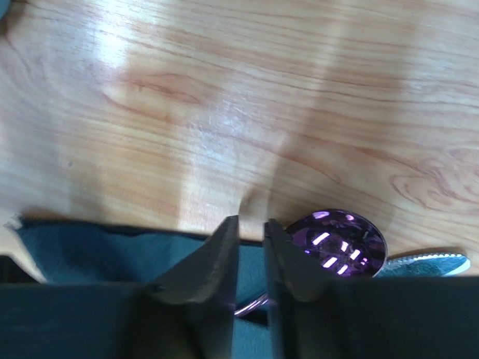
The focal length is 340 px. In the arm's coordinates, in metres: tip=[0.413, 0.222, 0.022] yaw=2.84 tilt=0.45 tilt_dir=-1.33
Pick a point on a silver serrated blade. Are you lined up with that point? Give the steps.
Silver serrated blade: at (435, 264)
Where the gripper would land: (254, 217)
Offset right in the image ≈ 0.078 m
Offset up in the image ≈ -0.009 m
Image right, in the arm's axes = (cos(yaw), sin(yaw)) = (cos(2.84), sin(2.84)) = (-0.955, 0.297)
Image up, in the arm's axes = (-sin(yaw), cos(yaw)) = (-0.297, -0.955)
Move = offset right × image right + offset up × image up = 0.078 × (-0.955, 0.297) + (-0.009) × (-0.297, -0.955) = (-0.072, 0.032) m
New position = tip + move = (0.413, 0.222) + (-0.072, 0.032) = (0.341, 0.254) m
Distance to move = √((-0.072)² + 0.032²) = 0.079 m
Lined up (within 0.02 m)? 0.079 ≥ 0.02, so no
